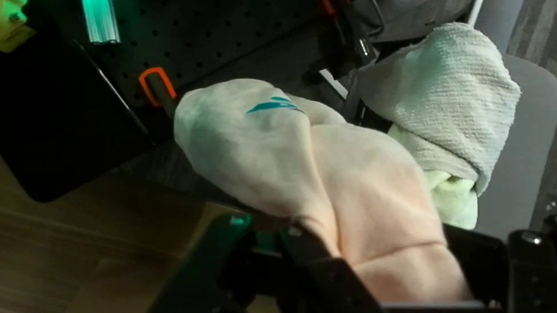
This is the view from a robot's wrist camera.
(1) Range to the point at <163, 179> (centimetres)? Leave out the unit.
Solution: 147.6
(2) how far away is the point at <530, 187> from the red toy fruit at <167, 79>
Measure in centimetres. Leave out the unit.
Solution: can't see any red toy fruit
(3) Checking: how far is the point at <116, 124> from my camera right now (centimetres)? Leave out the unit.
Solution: 47.5
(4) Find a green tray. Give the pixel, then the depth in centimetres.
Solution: not in the image
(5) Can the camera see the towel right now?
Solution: yes
